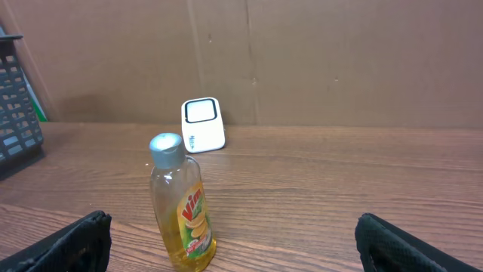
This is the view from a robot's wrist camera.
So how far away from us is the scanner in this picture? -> Approximately 53.4 cm.
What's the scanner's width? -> Approximately 9.0 cm.
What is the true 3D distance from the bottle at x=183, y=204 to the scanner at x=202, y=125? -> Approximately 30.6 cm.
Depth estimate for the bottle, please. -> Approximately 24.3 cm.
